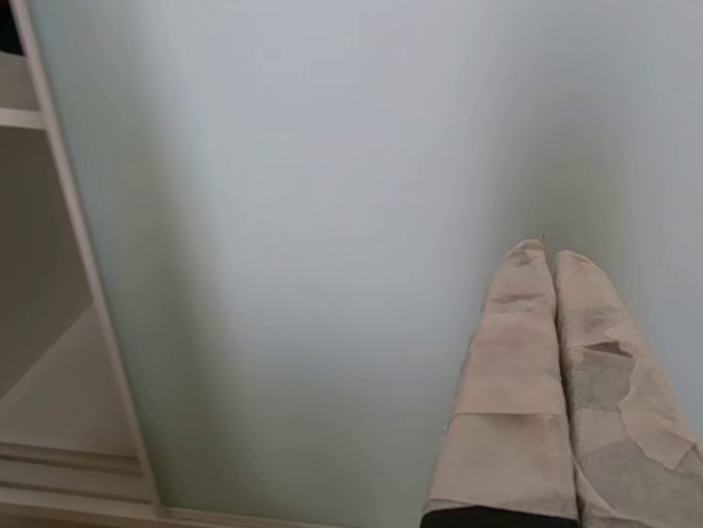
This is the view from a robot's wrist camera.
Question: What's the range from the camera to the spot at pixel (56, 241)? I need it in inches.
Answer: Maybe 46.8 inches.

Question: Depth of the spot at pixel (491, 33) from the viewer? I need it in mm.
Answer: It's roughly 539 millimeters from the lens.

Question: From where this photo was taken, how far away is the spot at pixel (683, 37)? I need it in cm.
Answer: It's roughly 50.3 centimeters from the lens.

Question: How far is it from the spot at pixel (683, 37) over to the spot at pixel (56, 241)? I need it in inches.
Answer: Roughly 38.3 inches in a straight line.

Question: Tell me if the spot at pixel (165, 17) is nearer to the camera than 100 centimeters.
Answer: Yes.

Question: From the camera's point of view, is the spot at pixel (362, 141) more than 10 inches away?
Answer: Yes.

